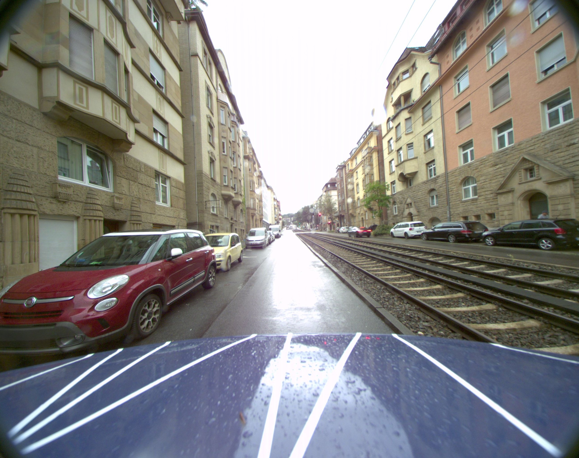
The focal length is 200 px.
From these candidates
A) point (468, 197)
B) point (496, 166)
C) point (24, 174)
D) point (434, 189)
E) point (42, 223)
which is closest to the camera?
point (24, 174)

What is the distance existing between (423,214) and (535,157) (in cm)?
1179

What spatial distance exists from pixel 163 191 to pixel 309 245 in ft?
40.1

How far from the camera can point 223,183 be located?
20804 mm

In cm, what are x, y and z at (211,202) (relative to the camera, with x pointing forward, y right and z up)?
(1829, -714, 254)

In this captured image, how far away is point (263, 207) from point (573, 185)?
4434 centimetres

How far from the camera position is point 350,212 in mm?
51396

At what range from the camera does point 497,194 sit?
15387mm

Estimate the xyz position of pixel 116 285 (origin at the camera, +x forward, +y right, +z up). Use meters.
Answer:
(2.82, -2.41, -0.75)

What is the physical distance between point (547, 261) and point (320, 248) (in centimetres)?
1127

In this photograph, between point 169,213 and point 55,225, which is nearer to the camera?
point 55,225

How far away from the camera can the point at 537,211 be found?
1394 centimetres

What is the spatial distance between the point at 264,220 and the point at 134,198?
1813 inches

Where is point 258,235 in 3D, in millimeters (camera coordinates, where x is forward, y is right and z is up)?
(20172, -3151, -440)

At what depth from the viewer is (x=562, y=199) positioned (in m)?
11.8

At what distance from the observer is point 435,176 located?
74.0 ft

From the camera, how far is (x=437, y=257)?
9.55 m

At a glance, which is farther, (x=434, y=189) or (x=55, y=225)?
(x=434, y=189)

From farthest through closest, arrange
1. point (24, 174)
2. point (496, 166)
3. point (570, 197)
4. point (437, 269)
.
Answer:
1. point (496, 166)
2. point (570, 197)
3. point (437, 269)
4. point (24, 174)

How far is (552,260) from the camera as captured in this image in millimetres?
7996

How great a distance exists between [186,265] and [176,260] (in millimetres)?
556

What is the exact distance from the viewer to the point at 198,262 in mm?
4874

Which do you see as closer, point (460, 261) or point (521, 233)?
point (460, 261)
